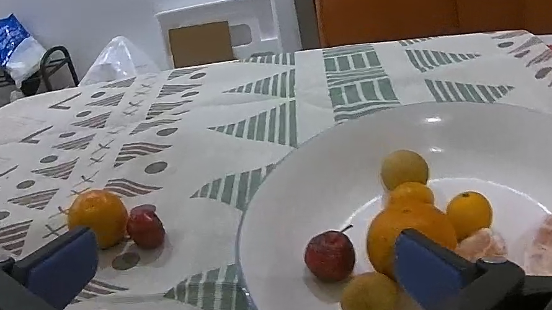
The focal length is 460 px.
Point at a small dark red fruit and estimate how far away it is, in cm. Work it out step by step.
Pixel: (328, 252)
Opposite edges: (304, 256), (355, 256)
Size in the image = 355 - 304 = 51 px
True size ≈ 2.5 cm
Depth = focal length · true size / size in the image = 460 · 2.5 / 51 = 22.5 cm
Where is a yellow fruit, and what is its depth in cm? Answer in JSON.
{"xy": [97, 209], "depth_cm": 27.9}
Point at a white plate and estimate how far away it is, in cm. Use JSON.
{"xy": [531, 162], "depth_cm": 23.5}
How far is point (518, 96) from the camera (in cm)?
33.3
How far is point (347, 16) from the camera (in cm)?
65.9
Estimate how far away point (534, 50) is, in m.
0.38
